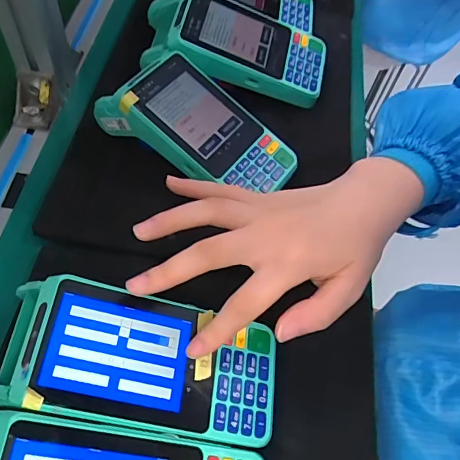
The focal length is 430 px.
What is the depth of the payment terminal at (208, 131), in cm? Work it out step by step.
Endpoints: (136, 74), (276, 190)
Physical size ~ 15.6 cm
Size in pixels = sqrt((276 - 136)**2 + (190 - 74)**2) = 182 px
Depth = focal length * physical size / size in pixels = 430 * 15.6 / 182 = 36.9 cm
